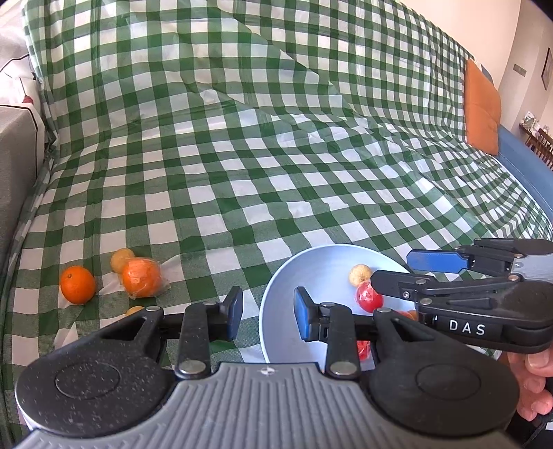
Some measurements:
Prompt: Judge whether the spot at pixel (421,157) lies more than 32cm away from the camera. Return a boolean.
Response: True

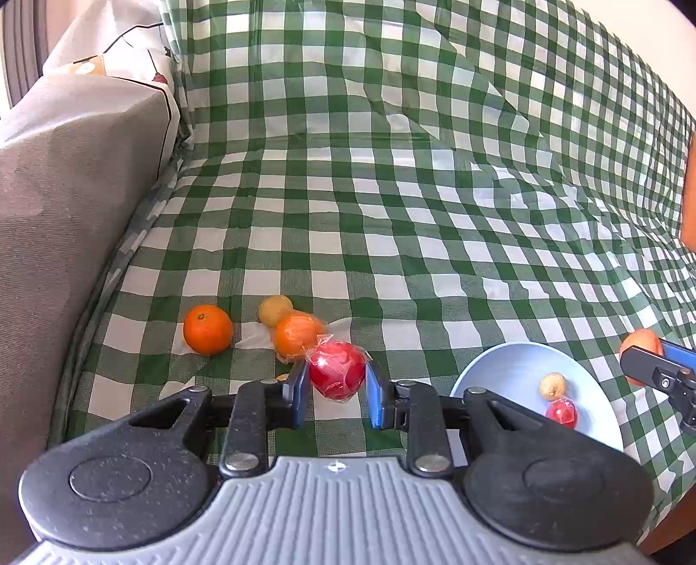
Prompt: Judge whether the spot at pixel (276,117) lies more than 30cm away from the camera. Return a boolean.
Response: True

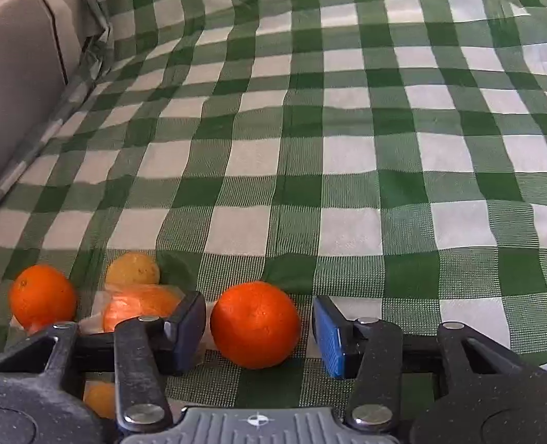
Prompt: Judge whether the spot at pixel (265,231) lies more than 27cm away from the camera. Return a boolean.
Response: False

